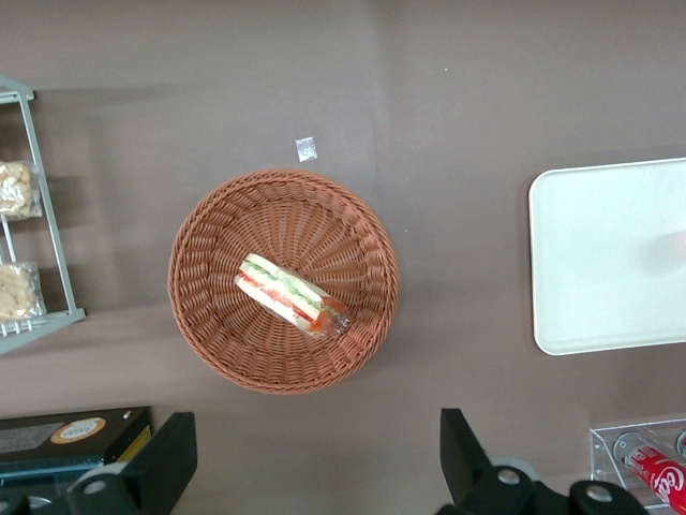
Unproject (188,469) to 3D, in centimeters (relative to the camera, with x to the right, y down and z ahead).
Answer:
(-5.3, 6.9, 13.9)

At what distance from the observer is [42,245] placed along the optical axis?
57.5 cm

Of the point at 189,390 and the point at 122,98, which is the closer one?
the point at 122,98

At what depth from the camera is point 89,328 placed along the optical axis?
594mm

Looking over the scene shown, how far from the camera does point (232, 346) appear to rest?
22.67 inches

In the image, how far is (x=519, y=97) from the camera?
562 millimetres

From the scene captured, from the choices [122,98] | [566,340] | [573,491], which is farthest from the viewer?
[566,340]

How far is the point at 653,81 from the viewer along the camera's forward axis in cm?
56.3

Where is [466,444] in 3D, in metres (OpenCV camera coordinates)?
(0.035, 0.052, 0.119)

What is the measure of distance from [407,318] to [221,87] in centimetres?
40.8

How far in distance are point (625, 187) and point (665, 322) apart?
0.208m

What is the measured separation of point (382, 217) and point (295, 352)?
226 millimetres

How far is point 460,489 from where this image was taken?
119mm

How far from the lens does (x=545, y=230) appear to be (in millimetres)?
582

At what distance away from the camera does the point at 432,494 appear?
0.633 metres

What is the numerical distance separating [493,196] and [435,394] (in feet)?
0.975

